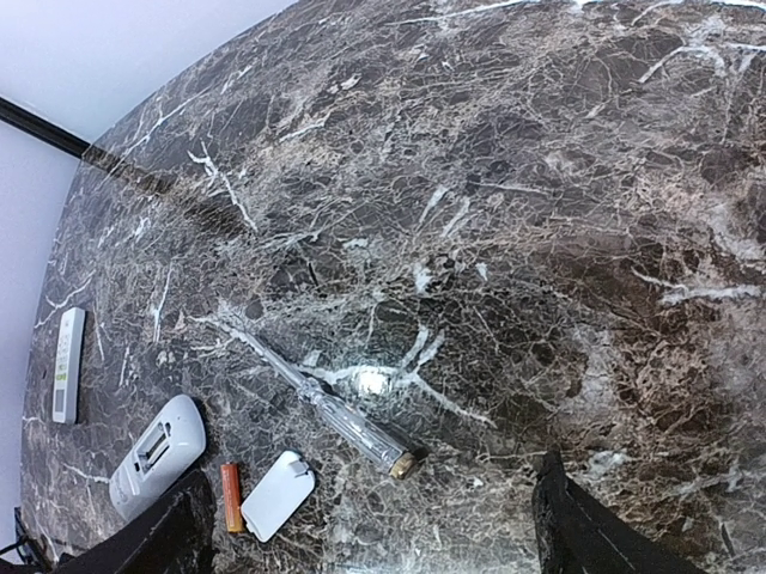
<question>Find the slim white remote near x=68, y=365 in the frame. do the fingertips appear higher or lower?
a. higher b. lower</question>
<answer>b.</answer>
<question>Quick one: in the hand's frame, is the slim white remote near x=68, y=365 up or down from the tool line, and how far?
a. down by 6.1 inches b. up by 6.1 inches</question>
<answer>a.</answer>
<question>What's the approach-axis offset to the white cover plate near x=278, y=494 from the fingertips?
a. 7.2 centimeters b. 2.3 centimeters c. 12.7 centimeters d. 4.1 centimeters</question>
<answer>a.</answer>
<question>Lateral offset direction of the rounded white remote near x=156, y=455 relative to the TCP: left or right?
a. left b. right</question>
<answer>a.</answer>
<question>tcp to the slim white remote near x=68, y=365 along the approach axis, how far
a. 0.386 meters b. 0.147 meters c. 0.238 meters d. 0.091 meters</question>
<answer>c.</answer>
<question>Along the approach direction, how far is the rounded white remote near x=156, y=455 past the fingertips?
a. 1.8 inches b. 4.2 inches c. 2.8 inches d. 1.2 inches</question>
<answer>b.</answer>
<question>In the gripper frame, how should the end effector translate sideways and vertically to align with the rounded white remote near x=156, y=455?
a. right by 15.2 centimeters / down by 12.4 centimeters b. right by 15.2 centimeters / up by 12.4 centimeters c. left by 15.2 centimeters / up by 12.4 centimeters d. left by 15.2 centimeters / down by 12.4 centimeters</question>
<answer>d.</answer>
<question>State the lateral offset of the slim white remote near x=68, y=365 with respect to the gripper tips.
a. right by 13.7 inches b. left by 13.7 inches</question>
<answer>b.</answer>
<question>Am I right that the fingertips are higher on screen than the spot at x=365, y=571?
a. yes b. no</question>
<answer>a.</answer>
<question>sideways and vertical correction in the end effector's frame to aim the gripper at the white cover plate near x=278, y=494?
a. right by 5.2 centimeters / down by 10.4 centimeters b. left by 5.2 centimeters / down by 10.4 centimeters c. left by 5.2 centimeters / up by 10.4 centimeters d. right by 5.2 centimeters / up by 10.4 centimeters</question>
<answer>b.</answer>
